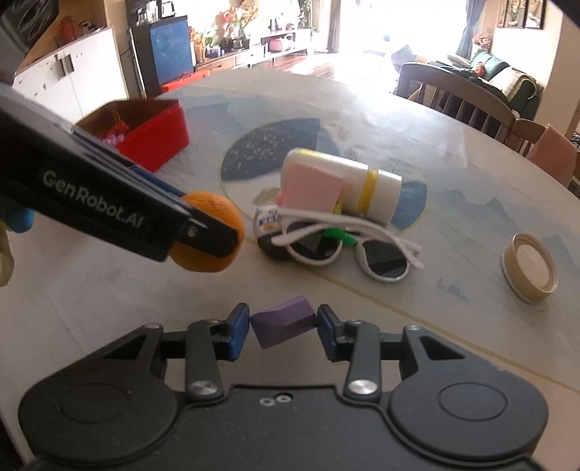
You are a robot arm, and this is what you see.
I want the one farther from the camera, the worktop at pixel (453, 203) or the purple block at pixel (283, 321).
Answer: worktop
I want the one farther from the camera, the spot at pixel (460, 358) or the spot at pixel (276, 91).
Answer: spot at pixel (276, 91)
I want the one farther from the camera, the spot at pixel (175, 323) or the spot at pixel (477, 221).
Answer: spot at pixel (477, 221)
